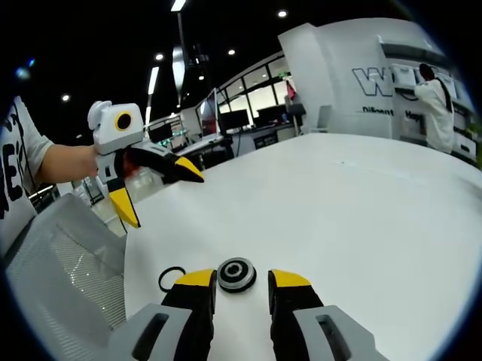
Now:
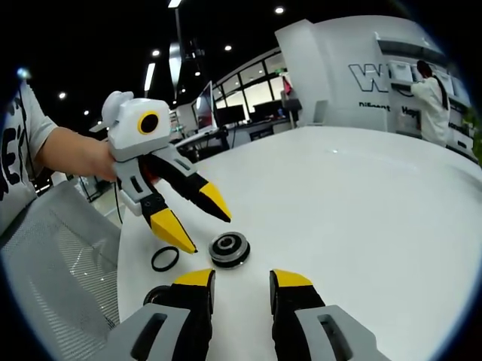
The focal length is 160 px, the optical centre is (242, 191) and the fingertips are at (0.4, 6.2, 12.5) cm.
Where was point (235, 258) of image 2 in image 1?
[242, 286]
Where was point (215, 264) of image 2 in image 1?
[223, 289]
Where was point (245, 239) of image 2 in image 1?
[251, 265]
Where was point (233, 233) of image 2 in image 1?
[239, 259]
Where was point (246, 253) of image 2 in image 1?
[253, 280]
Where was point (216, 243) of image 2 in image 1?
[223, 269]
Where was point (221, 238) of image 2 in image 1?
[228, 264]
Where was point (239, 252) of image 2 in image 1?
[245, 279]
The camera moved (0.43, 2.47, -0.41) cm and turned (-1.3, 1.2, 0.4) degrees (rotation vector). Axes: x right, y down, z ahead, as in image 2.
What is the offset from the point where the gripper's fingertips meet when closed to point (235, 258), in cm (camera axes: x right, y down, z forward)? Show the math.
In image 1: (242, 286)
Lens distortion: too large to triangulate
Estimated depth ≈ 14.5 cm
Right of the camera ≈ -0.7 cm
Down from the camera ≈ 6.6 cm
Offset = (right, down, depth) - fingertips = (-0.7, 6.6, 14.5) - (0.4, 6.2, 12.5) = (-1.1, 0.4, 2.0) cm
Between the fingers? no
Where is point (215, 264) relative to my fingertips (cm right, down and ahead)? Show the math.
In image 1: (223, 289)
Lens distortion: too large to triangulate
Estimated depth ≈ 15.4 cm
Right of the camera ≈ -2.9 cm
Down from the camera ≈ 7.7 cm
Offset = (right, down, depth) - fingertips = (-2.9, 7.7, 15.4) - (0.4, 6.2, 12.5) = (-3.3, 1.5, 2.9) cm
Between the fingers? no
